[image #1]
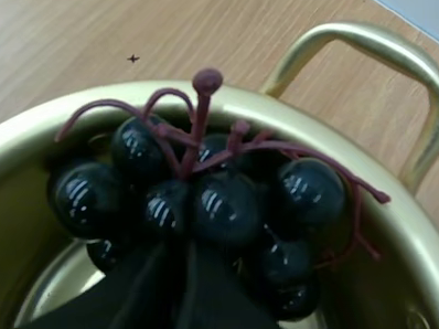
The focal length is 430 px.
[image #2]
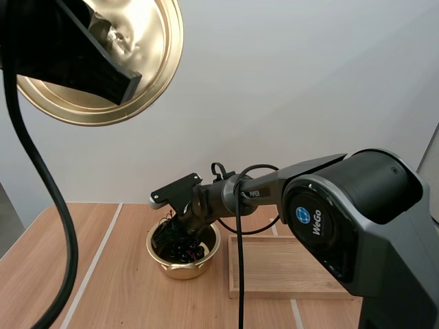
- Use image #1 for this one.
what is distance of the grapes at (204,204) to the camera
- The estimated depth of the grapes at (204,204) from the camera is 0.102 metres.
